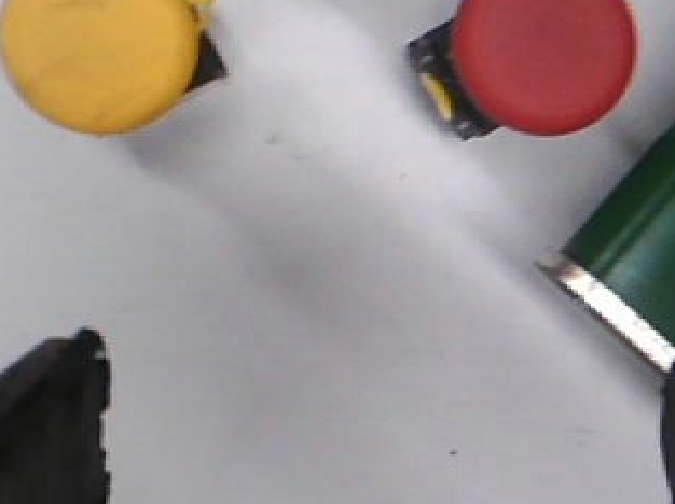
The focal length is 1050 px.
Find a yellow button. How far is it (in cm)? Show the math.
Position in the image: (98, 22)
Opposite edges: (1, 38), (199, 38)
Span in pixels = 199 − 1 = 198 px
True span ≈ 3.8 cm
Distance from the camera = focal length × true span ÷ span in pixels = 1050 × 3.8 ÷ 198 = 20.2 cm
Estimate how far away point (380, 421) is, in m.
0.290
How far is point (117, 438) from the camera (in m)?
0.283
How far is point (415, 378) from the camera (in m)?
0.291
